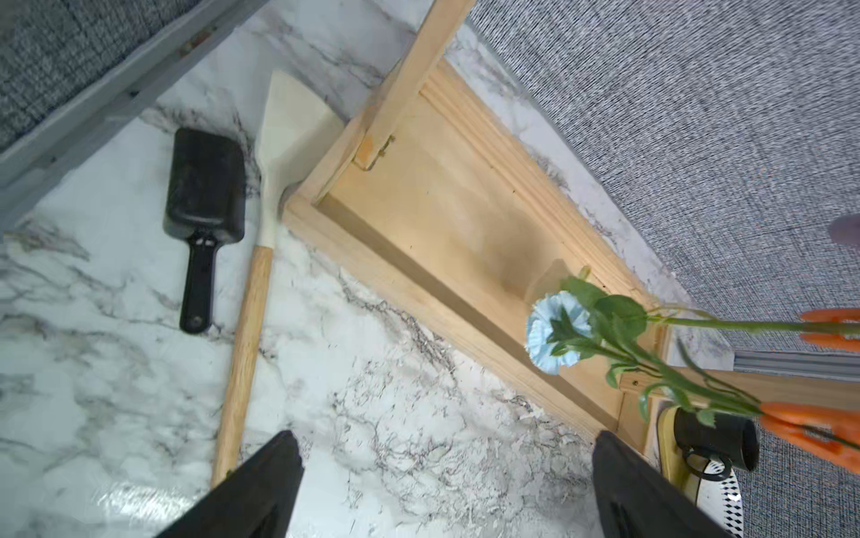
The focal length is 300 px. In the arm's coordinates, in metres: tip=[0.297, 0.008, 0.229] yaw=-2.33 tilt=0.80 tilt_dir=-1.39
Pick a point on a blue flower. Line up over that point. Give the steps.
Blue flower: pixel (548, 307)
Where the gripper would land: (320, 365)
Offset right in the picture: about 0.179 m
Offset up in the picture: about 0.047 m
Picture right, in the arm's axes = (cos(yaw), sin(yaw)) = (cos(-2.33), sin(-2.33)) = (-0.688, -0.725)
Picture up, in the arm's axes = (-sin(yaw), cos(yaw)) = (0.725, -0.688)
Move = offset right * picture right + offset up * picture up = 0.179 * (-0.688, -0.725) + 0.047 * (0.725, -0.688) = (-0.089, -0.162) m
New position = tip + move = (0.297, 0.008) + (-0.089, -0.162) = (0.208, -0.154) m
Length of the move = sqrt((-0.089)^2 + (-0.162)^2) = 0.185 m
Lined up before moving (within 0.02 m)? 0.185 >= 0.02, so no
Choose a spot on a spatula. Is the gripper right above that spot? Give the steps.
Spatula: pixel (300, 129)
Where the gripper would land: (320, 365)
Offset right in the picture: about -0.030 m
Offset up in the picture: about 0.192 m
Picture right, in the arm's axes = (cos(yaw), sin(yaw)) = (cos(-2.33), sin(-2.33)) = (-0.688, -0.725)
Picture up, in the arm's axes = (-sin(yaw), cos(yaw)) = (0.725, -0.688)
Move = offset right * picture right + offset up * picture up = -0.030 * (-0.688, -0.725) + 0.192 * (0.725, -0.688) = (0.160, -0.110) m
New position = tip + move = (0.297, 0.008) + (0.160, -0.110) = (0.457, -0.102) m
Length of the move = sqrt(0.160^2 + (-0.110)^2) = 0.194 m
Lined up (within 0.02 m)? 0.194 >= 0.02, so no
